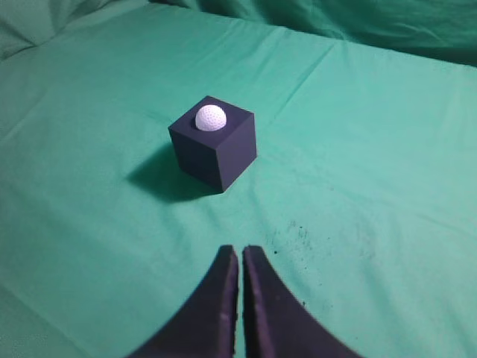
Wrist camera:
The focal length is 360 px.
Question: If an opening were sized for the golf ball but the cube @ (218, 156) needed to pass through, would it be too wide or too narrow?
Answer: too narrow

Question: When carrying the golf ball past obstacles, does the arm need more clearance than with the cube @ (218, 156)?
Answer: no

